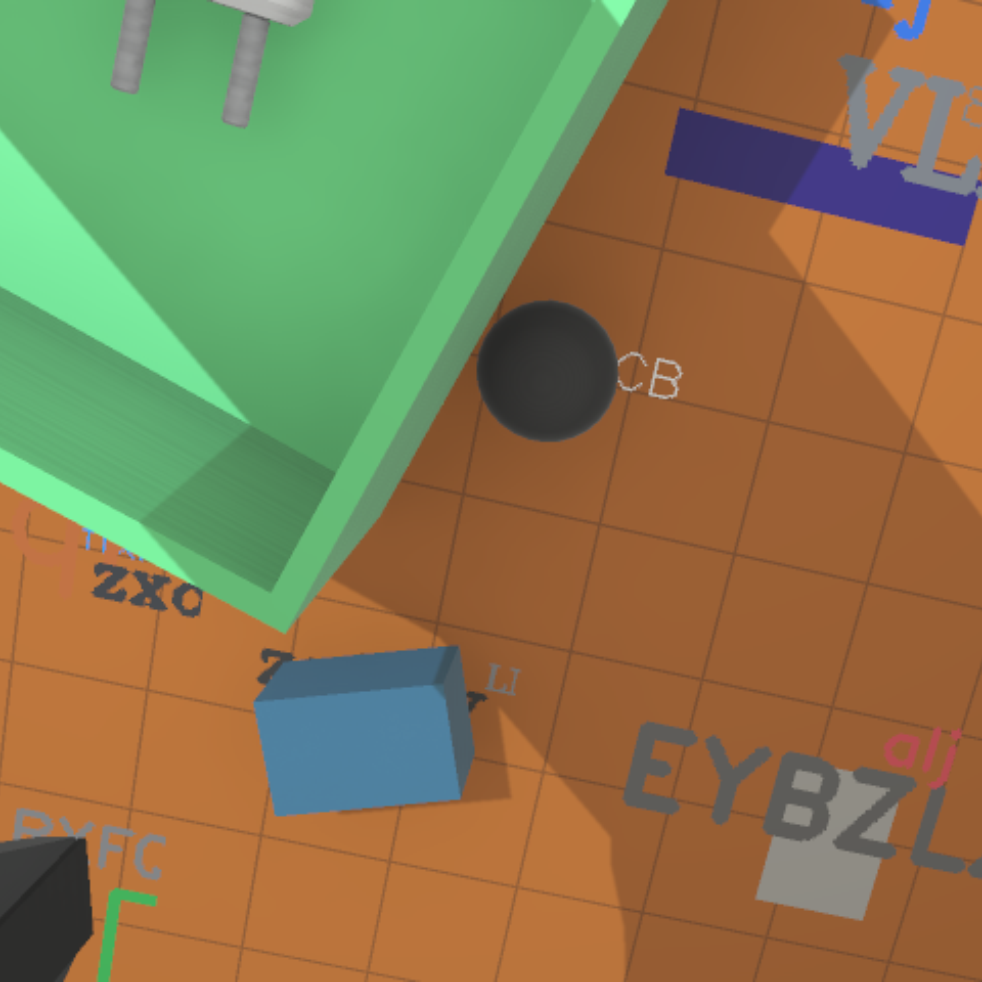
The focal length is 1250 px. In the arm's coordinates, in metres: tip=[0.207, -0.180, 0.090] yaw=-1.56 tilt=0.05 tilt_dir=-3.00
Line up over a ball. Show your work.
Ball: pixel (547, 371)
Where the gripper would land: (597, 525)
Offset right in the picture ≈ -0.008 m
Offset up in the picture ≈ 0.033 m
Picture right, in the arm's axes = (cos(yaw), sin(yaw)) = (cos(-1.56), sin(-1.56)) = (0.011, -1.000)
Picture up, in the arm's axes = (-sin(yaw), cos(yaw)) = (1.000, 0.011)
Move = offset right * picture right + offset up * picture up = -0.008 * (0.011, -1.000) + 0.033 * (1.000, 0.011) = (0.033, 0.008) m
Goal = tip + move = (0.207, -0.180) + (0.033, 0.008) = (0.240, -0.172) m
Length of the move = sqrt(0.033^2 + 0.008^2) = 0.034 m
Lined up to begin with (within 0.02 m)? 0.034 >= 0.02, so no
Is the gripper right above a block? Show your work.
Block: pixel (367, 731)
Where the gripper would land: (597, 525)
Offset right in the picture ≈ -0.041 m
Offset up in the picture ≈ -0.035 m
Picture right, in the arm's axes = (cos(yaw), sin(yaw)) = (cos(-1.56), sin(-1.56)) = (0.011, -1.000)
Picture up, in the arm's axes = (-sin(yaw), cos(yaw)) = (1.000, 0.011)
Move = offset right * picture right + offset up * picture up = -0.041 * (0.011, -1.000) + (-0.035) * (1.000, 0.011) = (-0.035, 0.041) m
Goal = tip + move = (0.207, -0.180) + (-0.035, 0.041) = (0.172, -0.139) m
Length of the move = sqrt((-0.035)^2 + 0.041^2) = 0.054 m
Lined up (within 0.02 m)? 0.054 >= 0.02, so no
